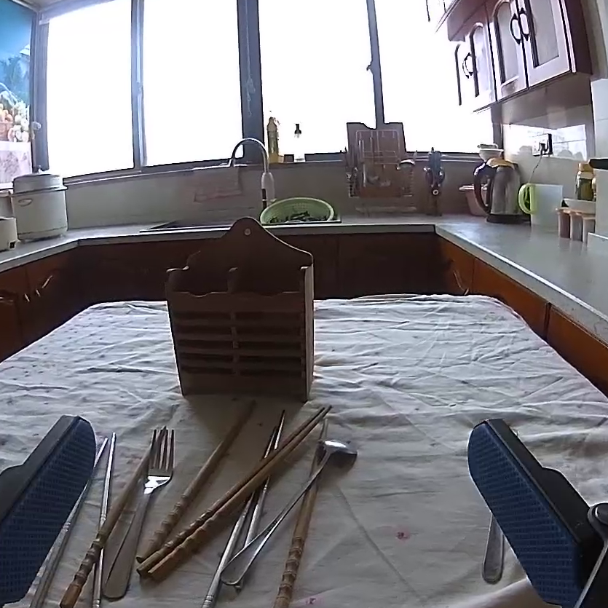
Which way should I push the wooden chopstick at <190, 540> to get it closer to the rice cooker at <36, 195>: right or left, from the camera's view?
left
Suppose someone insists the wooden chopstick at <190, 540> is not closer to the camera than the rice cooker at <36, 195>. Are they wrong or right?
wrong
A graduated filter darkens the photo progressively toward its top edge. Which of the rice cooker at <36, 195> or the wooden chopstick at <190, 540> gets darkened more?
the rice cooker
